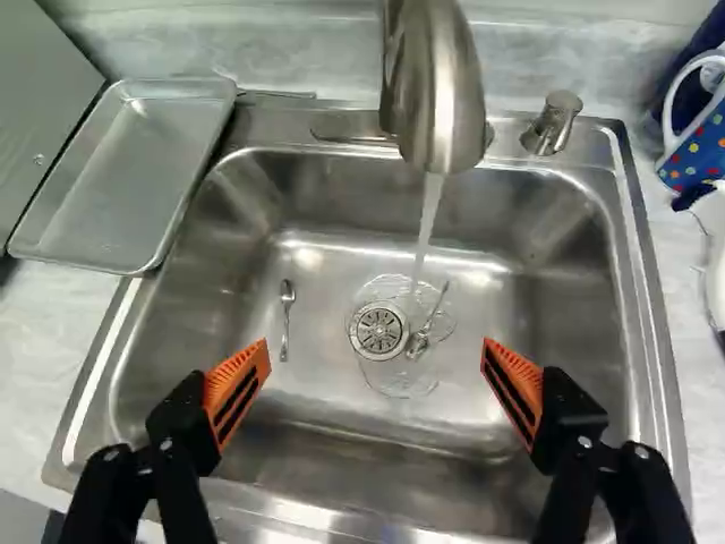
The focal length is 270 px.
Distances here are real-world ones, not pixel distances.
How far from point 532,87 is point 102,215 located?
631 millimetres

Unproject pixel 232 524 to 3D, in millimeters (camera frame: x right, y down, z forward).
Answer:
(-131, 225, 247)

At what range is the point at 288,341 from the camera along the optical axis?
0.516m

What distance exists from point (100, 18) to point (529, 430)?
0.716 metres

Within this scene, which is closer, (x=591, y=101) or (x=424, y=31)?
(x=424, y=31)

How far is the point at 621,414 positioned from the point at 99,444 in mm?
538

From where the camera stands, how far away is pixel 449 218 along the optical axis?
17.96 inches

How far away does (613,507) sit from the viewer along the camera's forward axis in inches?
3.94

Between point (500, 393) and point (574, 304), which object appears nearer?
point (500, 393)

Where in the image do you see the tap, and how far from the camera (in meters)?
[442,102], 0.145 meters

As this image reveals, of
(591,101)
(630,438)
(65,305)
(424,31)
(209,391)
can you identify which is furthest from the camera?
(591,101)

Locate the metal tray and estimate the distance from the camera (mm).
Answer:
[125,169], 398 mm

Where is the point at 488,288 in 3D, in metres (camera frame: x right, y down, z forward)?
(0.218, 0.009, 0.508)

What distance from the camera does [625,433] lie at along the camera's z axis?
0.254 m

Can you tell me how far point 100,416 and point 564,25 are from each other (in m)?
0.703

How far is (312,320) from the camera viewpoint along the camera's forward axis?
20.73 inches

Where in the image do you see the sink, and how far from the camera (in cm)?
(329, 432), 45.9 cm

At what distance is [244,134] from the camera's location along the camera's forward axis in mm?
407

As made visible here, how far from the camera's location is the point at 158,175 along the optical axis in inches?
15.26

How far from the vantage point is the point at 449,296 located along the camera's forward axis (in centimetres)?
51.6
